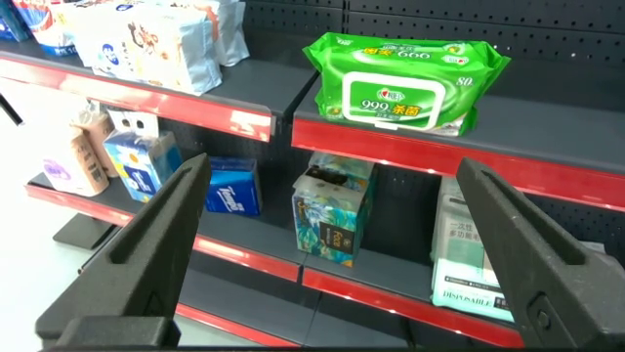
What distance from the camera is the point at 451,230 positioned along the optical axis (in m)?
0.702

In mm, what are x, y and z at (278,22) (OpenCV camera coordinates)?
(-73, -352, 704)

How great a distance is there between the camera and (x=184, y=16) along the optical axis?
0.466 m

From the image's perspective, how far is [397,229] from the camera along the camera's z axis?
0.825 m

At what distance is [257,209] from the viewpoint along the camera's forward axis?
0.881 m

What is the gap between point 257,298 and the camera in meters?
1.186

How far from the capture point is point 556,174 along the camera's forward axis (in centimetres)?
38.3

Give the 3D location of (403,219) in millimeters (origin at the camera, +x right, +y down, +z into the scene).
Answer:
(242, 100, 845)

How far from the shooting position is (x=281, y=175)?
0.972 meters

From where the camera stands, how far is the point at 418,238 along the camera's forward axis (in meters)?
0.806

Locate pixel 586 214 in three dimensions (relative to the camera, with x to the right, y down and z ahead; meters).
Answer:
(0.636, 0.076, 0.735)

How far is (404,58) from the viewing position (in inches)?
14.47

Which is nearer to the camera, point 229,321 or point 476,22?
point 476,22

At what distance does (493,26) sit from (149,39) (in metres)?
0.590

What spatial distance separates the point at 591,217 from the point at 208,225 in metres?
0.947

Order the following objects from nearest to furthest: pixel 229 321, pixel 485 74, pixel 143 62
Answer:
pixel 485 74, pixel 143 62, pixel 229 321

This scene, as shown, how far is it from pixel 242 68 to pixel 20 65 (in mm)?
447

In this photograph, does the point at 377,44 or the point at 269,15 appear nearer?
the point at 377,44

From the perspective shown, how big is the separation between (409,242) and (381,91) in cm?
51.0

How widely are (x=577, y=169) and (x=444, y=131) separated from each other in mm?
156

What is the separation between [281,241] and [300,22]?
0.522 meters

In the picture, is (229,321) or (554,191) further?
(229,321)

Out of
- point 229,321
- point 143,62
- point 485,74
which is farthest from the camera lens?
point 229,321
